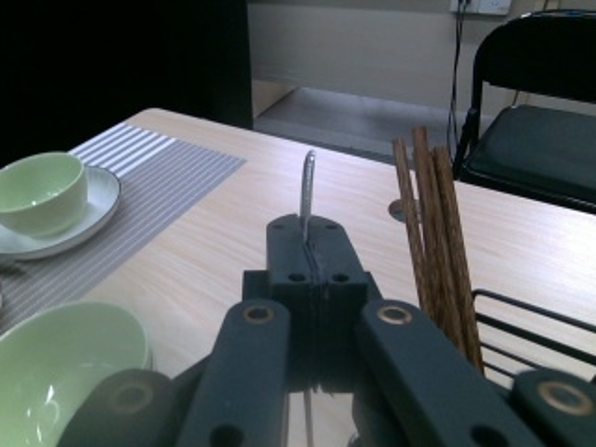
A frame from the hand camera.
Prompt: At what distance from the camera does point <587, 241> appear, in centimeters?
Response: Somewhere near 44.7 centimeters.

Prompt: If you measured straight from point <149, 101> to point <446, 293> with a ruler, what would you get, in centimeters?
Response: Estimated: 195.1 centimeters.

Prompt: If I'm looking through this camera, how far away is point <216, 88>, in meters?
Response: Maybe 1.675 meters.

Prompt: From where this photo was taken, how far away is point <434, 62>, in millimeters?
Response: Somewhere near 1517 millimeters.

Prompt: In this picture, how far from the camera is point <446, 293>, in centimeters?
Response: 21.1 centimeters, roughly.

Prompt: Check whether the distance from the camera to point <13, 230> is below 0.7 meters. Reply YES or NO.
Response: YES.

